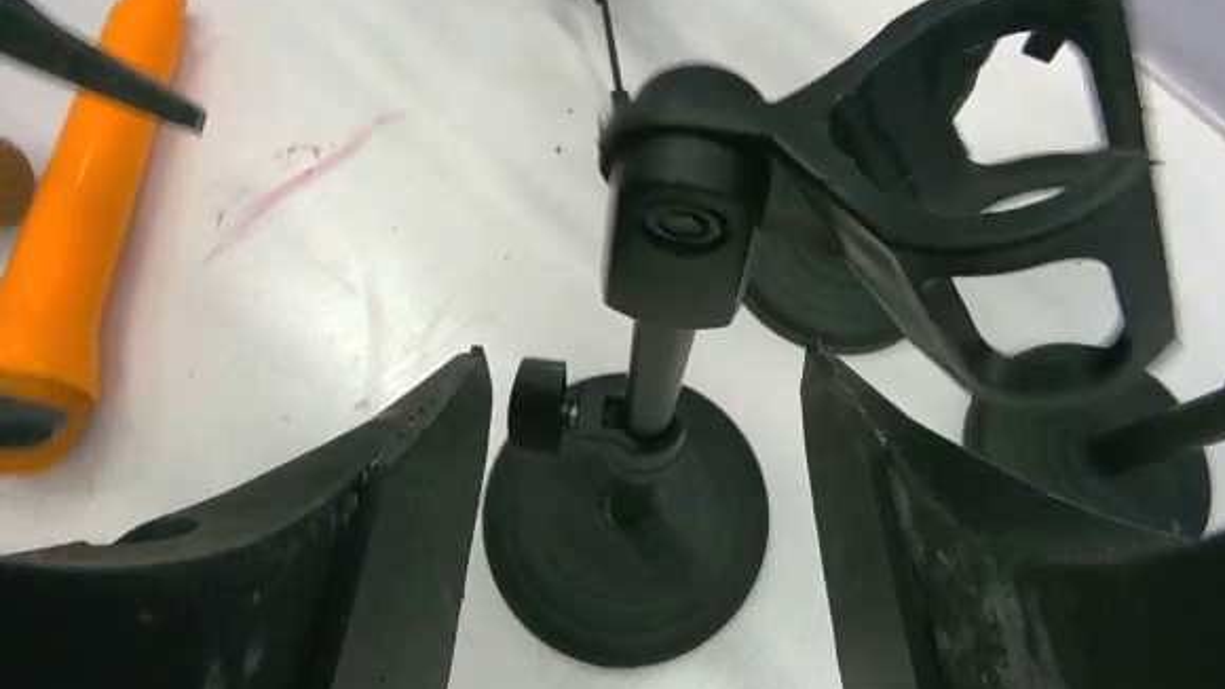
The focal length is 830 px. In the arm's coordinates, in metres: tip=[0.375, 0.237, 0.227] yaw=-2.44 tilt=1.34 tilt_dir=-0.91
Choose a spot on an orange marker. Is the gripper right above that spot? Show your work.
Orange marker: at (58, 280)
Going straight down, the gripper lands at: (647, 374)
Offset right in the image ≈ -0.216 m
Offset up in the image ≈ 0.090 m
Image right, in the arm's axes = (cos(yaw), sin(yaw)) = (cos(-2.44), sin(-2.44)) = (-0.764, -0.645)
Image up, in the arm's axes = (-sin(yaw), cos(yaw)) = (0.645, -0.764)
Move = offset right × image right + offset up × image up = -0.216 × (-0.764, -0.645) + 0.090 × (0.645, -0.764) = (0.223, 0.071) m
Target = tip + move = (0.375, 0.237) + (0.223, 0.071) = (0.598, 0.308) m
Length of the move = √(0.223² + 0.071²) = 0.234 m
Lined up (within 0.02 m)? 0.234 ≥ 0.02, so no
